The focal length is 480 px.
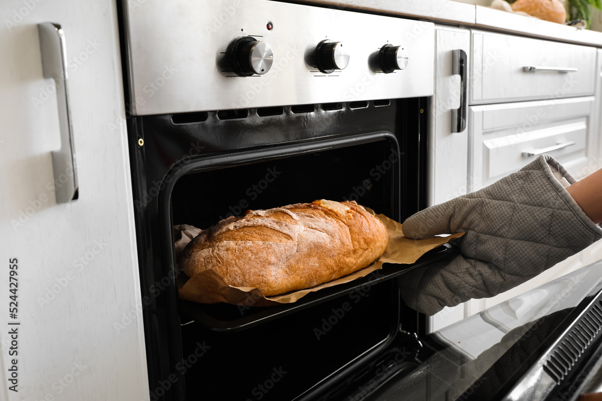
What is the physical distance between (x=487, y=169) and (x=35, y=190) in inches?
42.9

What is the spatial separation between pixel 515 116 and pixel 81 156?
118 cm

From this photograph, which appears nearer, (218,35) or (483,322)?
(218,35)

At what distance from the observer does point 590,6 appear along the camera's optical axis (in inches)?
106

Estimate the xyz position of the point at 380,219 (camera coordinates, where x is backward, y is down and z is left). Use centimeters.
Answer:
(-106, 4, -17)

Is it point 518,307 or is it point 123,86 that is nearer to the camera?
point 123,86

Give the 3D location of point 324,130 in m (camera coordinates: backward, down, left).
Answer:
(-0.89, -0.13, -0.04)

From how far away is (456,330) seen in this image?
0.90 m

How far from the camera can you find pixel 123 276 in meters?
0.64

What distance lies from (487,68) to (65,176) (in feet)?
3.46

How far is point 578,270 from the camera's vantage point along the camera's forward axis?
3.02ft

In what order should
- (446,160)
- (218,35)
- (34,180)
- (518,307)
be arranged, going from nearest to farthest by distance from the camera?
1. (34,180)
2. (218,35)
3. (518,307)
4. (446,160)

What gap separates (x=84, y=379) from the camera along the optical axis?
0.62 meters

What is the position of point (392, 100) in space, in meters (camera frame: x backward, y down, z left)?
(-1.03, -0.21, -0.19)

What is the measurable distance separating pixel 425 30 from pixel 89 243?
2.58ft

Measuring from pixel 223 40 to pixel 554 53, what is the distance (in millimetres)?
1258

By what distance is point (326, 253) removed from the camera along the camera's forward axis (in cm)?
82

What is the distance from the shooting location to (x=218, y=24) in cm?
69

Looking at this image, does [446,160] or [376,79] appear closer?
[376,79]

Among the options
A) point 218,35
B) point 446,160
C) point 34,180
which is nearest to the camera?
point 34,180

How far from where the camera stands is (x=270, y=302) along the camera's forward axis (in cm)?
74

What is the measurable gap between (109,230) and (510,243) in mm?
712

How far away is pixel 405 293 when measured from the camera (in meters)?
1.08
